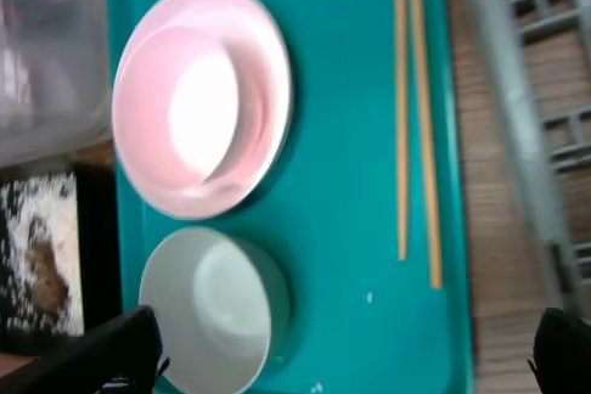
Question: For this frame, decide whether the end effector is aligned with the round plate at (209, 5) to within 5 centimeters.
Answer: No

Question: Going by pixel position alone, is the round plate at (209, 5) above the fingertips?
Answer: Yes

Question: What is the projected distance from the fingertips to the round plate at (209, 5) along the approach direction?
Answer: About 10.4 inches

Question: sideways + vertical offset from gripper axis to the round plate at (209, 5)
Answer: 4.3 inches left / 2.8 inches up

